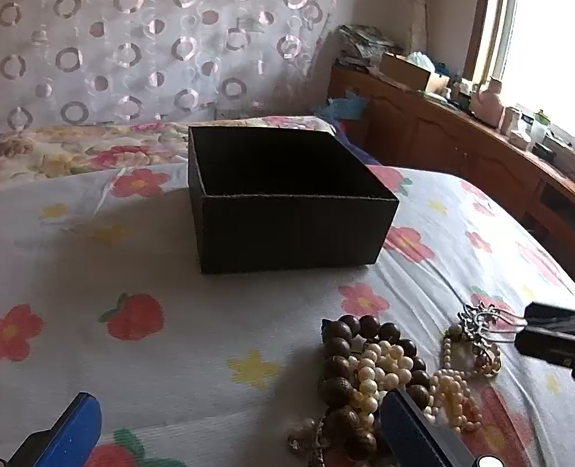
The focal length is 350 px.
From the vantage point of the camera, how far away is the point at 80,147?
980 millimetres

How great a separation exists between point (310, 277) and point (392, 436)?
0.466 ft

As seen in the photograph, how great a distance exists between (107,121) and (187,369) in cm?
198.1

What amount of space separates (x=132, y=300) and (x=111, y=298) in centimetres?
1.4

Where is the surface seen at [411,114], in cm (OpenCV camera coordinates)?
(63.8, -62.3, 164.1)

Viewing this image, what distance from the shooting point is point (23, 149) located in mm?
866

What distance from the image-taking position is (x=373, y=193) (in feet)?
0.805

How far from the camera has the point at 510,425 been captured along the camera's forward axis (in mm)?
156

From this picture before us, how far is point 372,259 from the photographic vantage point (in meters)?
0.247

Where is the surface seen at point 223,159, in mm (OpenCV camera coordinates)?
(-54, -65, 293)

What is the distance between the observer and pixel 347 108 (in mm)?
1831

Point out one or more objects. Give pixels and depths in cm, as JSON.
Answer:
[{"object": "silver hair comb", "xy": [483, 321], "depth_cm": 22.6}, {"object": "wooden cabinet", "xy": [497, 160], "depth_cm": 123.3}, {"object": "open black box", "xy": [288, 200], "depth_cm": 19.6}, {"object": "folded floral quilt", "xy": [84, 149], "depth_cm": 97.9}]

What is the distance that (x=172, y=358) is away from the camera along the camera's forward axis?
0.159 m

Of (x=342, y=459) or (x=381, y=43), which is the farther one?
(x=381, y=43)

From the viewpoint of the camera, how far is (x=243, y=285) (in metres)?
0.213

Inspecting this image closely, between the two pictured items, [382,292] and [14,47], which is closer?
[382,292]

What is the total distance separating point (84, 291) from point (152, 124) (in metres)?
1.219

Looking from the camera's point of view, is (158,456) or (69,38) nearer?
(158,456)
